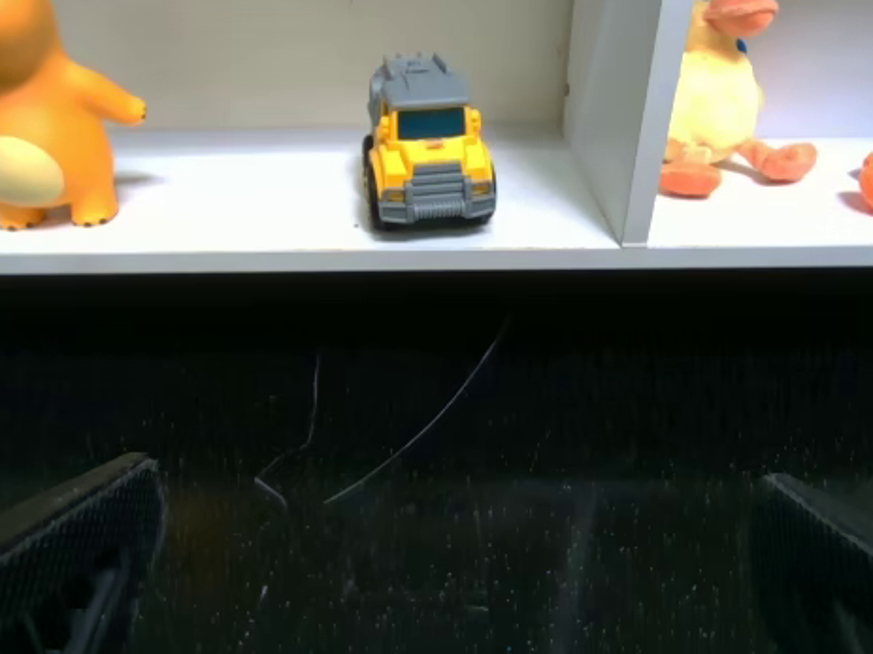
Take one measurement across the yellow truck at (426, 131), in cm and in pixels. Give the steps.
Actual size ≈ 8.2 cm
Edges: (422, 58), (432, 219)
Apparent size = √((432 − 422)² + (219 − 58)²) = 161 px
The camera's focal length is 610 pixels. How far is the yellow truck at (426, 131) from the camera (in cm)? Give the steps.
Depth = focal length × actual size / apparent size = 610 × 8.2 / 161 = 31.1 cm
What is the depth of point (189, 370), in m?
0.372
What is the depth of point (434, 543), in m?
0.265
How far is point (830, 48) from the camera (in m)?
0.399
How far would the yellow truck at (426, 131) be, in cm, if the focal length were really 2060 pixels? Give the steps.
Depth = focal length × actual size / apparent size = 2060 × 8.2 / 161 = 104.9 cm
